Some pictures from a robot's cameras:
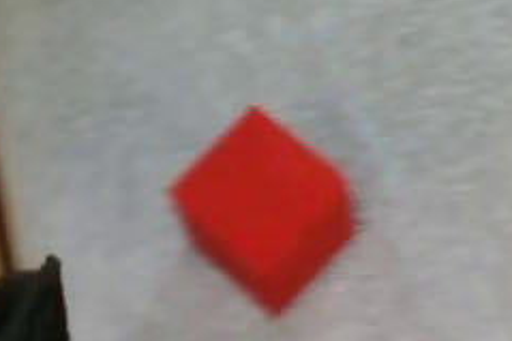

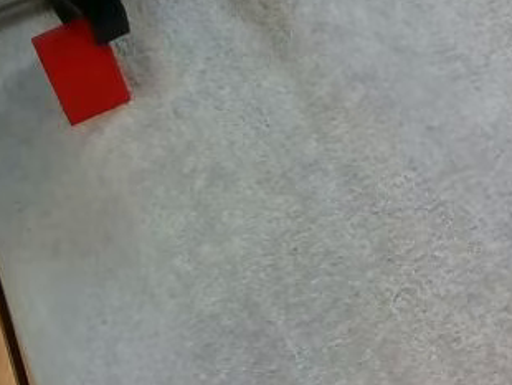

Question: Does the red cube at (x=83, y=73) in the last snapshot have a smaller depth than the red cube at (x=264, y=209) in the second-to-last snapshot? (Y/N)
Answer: N

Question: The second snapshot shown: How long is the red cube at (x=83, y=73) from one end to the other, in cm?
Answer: 5.6 centimetres

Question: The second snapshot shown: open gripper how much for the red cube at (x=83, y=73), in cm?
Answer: 3.9 centimetres

